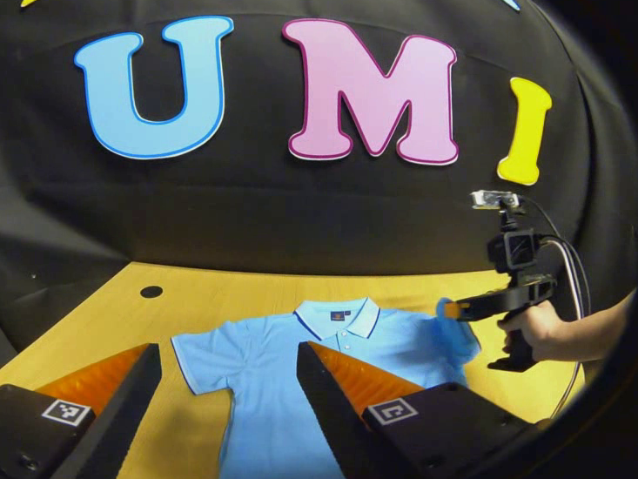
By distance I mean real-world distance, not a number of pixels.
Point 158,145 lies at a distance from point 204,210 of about 6.9 in.
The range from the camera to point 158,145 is 16.2 in.
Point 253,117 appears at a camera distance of 16.6 in.
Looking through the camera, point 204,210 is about 20.3 in away.
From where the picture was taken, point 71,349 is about 12.0 in away.
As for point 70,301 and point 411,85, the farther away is point 70,301.
